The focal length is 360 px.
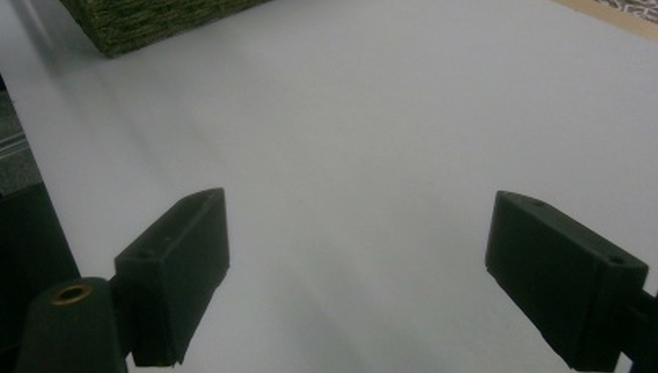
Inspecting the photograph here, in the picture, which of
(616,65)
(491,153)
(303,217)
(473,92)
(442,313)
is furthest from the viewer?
(616,65)

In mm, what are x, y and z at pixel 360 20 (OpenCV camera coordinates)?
(32, -168, 356)

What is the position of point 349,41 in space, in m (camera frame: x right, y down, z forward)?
(0.019, -0.137, 0.332)

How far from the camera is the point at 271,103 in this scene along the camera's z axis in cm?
27.6

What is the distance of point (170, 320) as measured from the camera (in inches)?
2.62

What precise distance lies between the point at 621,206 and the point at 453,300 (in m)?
0.14

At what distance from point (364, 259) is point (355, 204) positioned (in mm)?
37

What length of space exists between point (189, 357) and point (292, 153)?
136 millimetres

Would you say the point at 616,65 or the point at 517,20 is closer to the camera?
the point at 616,65

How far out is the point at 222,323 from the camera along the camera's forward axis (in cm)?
17.6

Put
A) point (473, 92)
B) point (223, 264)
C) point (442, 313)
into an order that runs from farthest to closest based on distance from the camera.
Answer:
point (473, 92)
point (442, 313)
point (223, 264)

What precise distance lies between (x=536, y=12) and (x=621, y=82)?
0.413 feet

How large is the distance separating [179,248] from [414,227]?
0.16m

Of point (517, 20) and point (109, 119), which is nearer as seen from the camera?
point (109, 119)

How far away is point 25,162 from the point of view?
25.1cm

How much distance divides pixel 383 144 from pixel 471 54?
5.82 inches

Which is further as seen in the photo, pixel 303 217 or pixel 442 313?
pixel 303 217

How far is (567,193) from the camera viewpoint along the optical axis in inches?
9.06

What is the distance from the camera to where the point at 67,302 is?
0.06 m

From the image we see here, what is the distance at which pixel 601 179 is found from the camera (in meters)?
0.24

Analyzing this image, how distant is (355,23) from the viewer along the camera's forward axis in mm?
352

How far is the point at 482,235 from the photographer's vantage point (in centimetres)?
21.0

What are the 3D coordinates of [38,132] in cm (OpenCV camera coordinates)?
(-21.1, -3.9, 25.3)
